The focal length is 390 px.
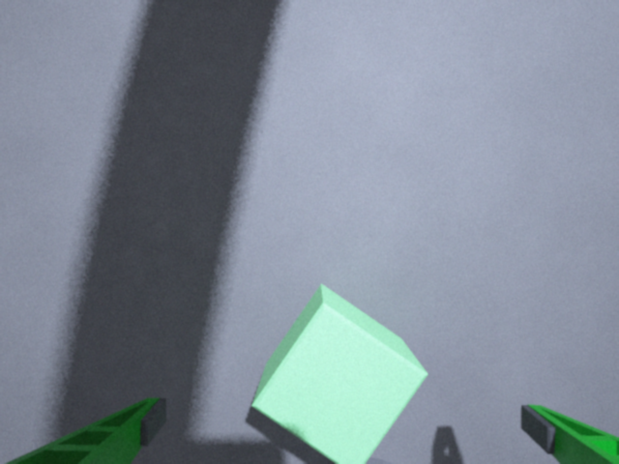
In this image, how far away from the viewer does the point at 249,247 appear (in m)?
0.171

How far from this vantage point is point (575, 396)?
0.171 metres

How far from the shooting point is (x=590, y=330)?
170 millimetres

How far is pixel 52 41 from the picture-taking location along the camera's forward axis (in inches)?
6.68

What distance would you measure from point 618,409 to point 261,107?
0.204 metres

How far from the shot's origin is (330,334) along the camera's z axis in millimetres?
129

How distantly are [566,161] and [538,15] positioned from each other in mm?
64

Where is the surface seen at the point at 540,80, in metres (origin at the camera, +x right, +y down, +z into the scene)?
(0.099, -0.065, 0.168)

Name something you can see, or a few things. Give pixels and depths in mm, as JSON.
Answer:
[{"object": "block", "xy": [338, 379], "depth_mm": 129}]

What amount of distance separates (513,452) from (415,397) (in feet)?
0.162

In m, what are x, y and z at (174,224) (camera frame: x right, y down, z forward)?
(-0.059, -0.003, 0.171)

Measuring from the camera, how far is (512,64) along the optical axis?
0.168m

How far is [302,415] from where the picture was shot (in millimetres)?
130

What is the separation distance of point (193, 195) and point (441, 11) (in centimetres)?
13.3

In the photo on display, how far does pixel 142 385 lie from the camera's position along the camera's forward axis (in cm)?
17.3
